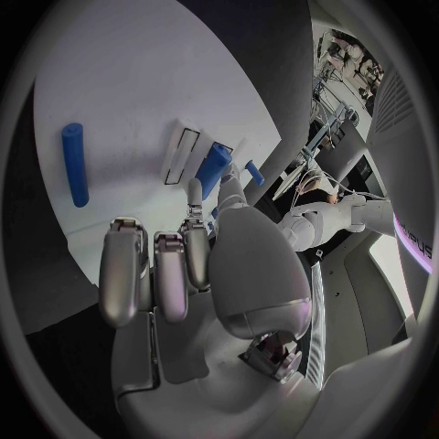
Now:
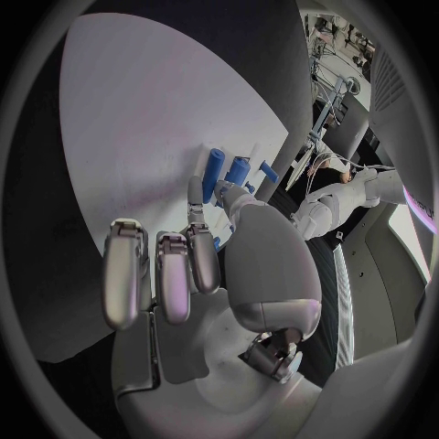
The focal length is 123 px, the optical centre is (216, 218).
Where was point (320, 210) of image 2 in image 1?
[303, 225]
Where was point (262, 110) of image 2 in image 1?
[255, 103]
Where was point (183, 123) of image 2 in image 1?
[156, 89]
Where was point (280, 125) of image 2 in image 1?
[273, 128]
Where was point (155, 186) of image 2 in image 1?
[119, 156]
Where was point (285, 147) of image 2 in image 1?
[276, 154]
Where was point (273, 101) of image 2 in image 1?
[269, 99]
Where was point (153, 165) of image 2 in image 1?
[117, 131]
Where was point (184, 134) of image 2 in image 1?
[156, 103]
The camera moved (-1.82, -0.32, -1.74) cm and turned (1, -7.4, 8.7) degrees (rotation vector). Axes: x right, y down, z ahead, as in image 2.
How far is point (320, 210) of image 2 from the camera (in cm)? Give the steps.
Match in image 1: (303, 225)
Lens distortion: too large to triangulate
Estimated depth: about 29.2 cm
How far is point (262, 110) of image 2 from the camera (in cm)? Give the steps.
Match in image 1: (255, 103)
Lens distortion: too large to triangulate
Estimated depth: about 14.8 cm
